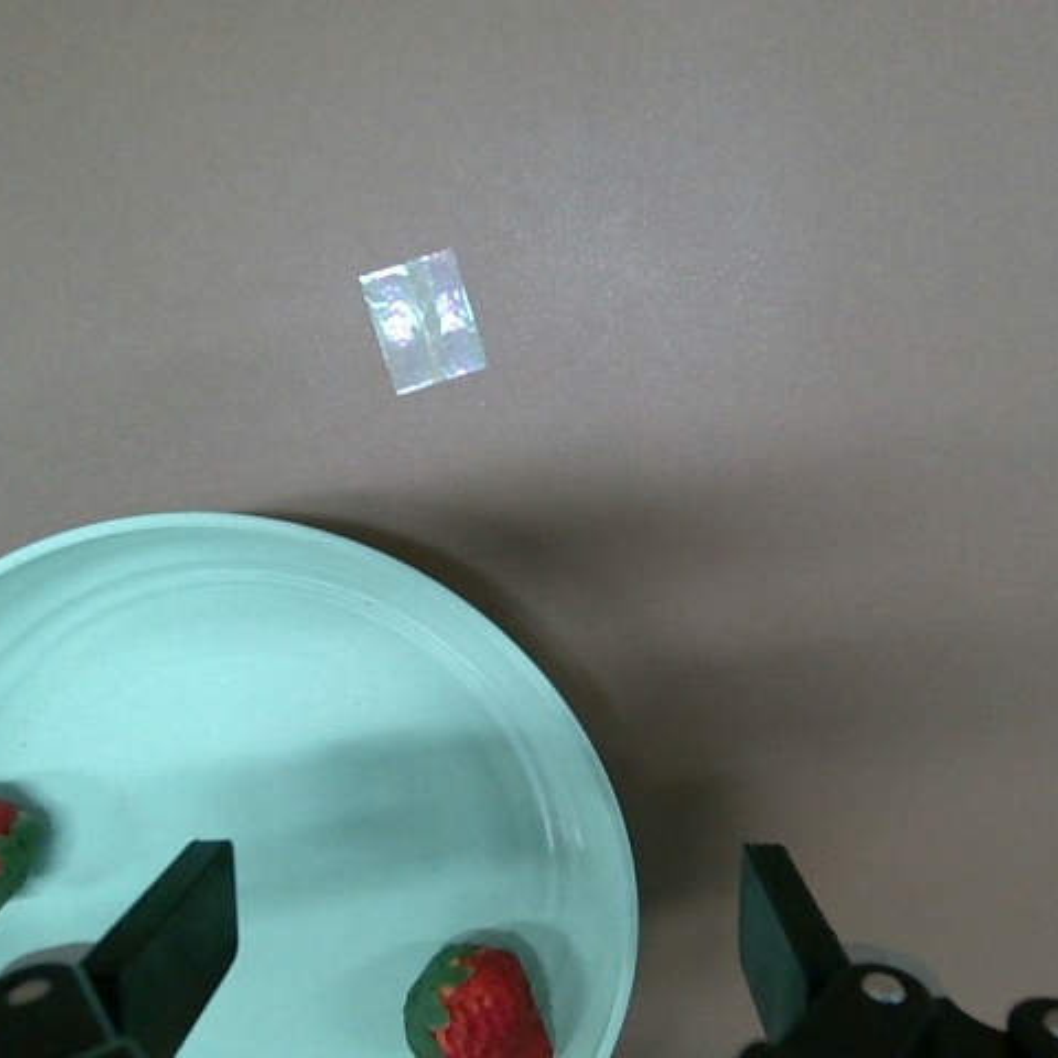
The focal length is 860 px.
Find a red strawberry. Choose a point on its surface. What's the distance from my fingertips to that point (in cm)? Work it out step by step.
Where the fingertips would meet: pixel (491, 861), depth ≈ 16.4 cm
Red strawberry: pixel (472, 1008), depth ≈ 20.5 cm
Forward = object depth − fingertip depth = 20.5 − 16.4 = 4.1 cm
Right of the fingertips ≈ -0.7 cm
Down from the fingertips ≈ 5.1 cm
Straight-line distance = √(forward² + right² + down²) = √(4.1² + (-0.7)² + 5.1²) = 6.6 cm
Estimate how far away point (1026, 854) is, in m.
0.23
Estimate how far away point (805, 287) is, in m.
0.21
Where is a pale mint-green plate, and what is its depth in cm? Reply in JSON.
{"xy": [261, 684], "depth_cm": 21.7}
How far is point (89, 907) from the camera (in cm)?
22.5
